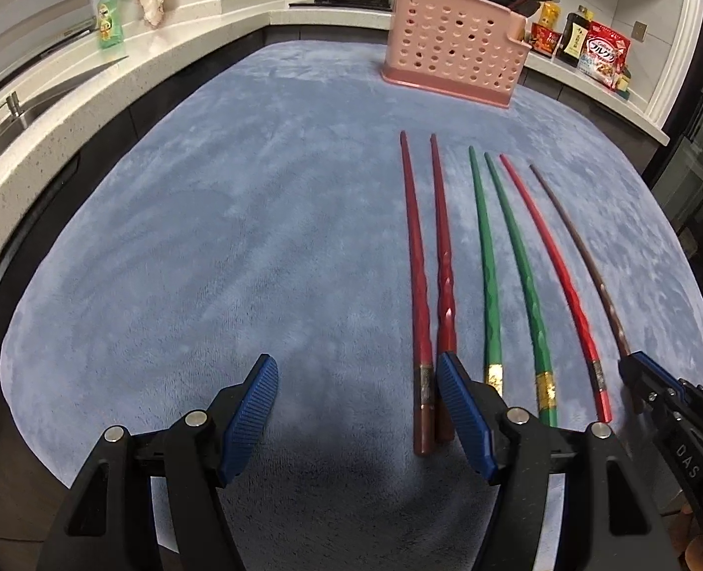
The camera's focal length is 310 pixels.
distance camera point [421, 50]
In centimeters, please. Leave out the unit. -> 28.0
Work out whether point [426, 365] or point [399, 473] is the more distant one. -> point [426, 365]
What is the distance between the camera and point [496, 88], in centimeters? Leave out the unit. -> 31.2
Find the distance between point [138, 120] and the camera. In centimeters, please. Leave out the unit. -> 27.4
the camera and point [530, 200] less than 50 cm apart? Yes or no? -> yes
